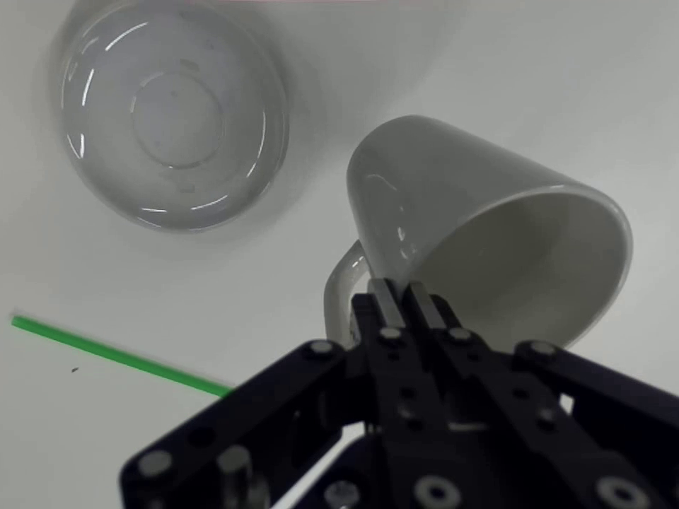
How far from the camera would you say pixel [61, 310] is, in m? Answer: The camera is 0.359 metres from pixel [61, 310].
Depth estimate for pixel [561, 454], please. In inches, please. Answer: It's roughly 3.2 inches from the lens.
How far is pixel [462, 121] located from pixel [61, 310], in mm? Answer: roughly 322 millimetres
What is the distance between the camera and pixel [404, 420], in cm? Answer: Depth: 8.8 centimetres.
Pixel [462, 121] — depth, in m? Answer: 0.315 metres from the camera.
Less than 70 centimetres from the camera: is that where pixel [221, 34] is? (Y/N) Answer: Y.
